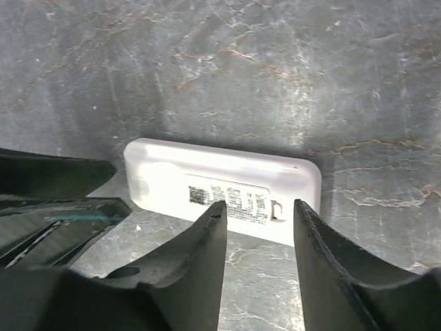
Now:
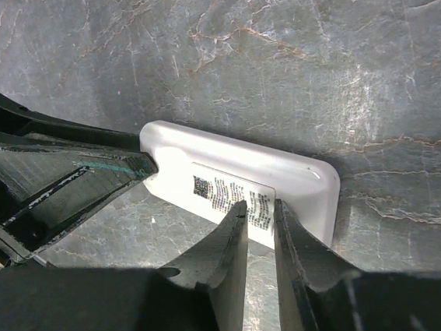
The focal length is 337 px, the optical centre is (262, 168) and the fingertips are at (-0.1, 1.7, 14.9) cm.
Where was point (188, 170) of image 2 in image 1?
[182, 182]
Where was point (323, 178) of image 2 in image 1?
[310, 176]
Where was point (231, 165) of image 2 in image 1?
[225, 172]
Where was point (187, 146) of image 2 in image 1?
[178, 160]
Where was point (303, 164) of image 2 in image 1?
[292, 165]
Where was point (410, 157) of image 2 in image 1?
[378, 156]
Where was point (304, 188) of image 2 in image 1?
[294, 185]
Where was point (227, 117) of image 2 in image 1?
[214, 128]
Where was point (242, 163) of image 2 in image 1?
[235, 170]
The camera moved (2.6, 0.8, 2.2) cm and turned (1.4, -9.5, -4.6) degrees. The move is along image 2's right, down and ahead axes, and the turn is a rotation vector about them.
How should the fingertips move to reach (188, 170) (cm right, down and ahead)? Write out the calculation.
In image 1: (182, 182)
Lens distortion: small
Corrected for the turn = (182, 182) rotated by (-1.4, 9.5, 4.6) degrees = (238, 186)
Shift in x = 238 − 188 = 50 px
Pixels from centre = 238 − 262 = -24 px
Depth = (focal length × move right − pixels from centre × move ahead) / shift = (337 × 2.6 − (-24) × 2.2) / 50 = (876.2 − (-52.8)) / 50 = 929 / 50 = 18.6 cm
Right of the camera = (x − centre x) × depth / focal length = (188 − 262) × 18.6 / 337 = -4.1 cm
Down from the camera = (y − centre y) × depth / focal length = (170 − 168) × 18.6 / 337 = 0.1 cm
Offset = (right, down, depth) − fingertips = (-4.1, 0.1, 18.6) − (-0.1, 1.7, 14.9) = (-4.0, -1.6, 3.7) cm
Between the fingers? no
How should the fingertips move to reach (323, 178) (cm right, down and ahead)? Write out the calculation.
In image 1: (310, 176)
Lens distortion: small
Corrected for the turn = (310, 176) rotated by (-1.4, 9.5, 4.6) degrees = (368, 191)
Shift in x = 368 − 323 = 45 px
Pixels from centre = 368 − 262 = 106 px
Depth = (focal length × move right − pixels from centre × move ahead) / shift = (337 × 2.6 − 106 × 2.2) / 45 = (876.2 − 233.2) / 45 = 643 / 45 = 14.3 cm
Right of the camera = (x − centre x) × depth / focal length = (323 − 262) × 14.3 / 337 = 2.6 cm
Down from the camera = (y − centre y) × depth / focal length = (178 − 168) × 14.3 / 337 = 0.4 cm
Offset = (right, down, depth) − fingertips = (2.6, 0.4, 14.3) − (-0.1, 1.7, 14.9) = (2.7, -1.3, -0.6) cm
Between the fingers? maybe
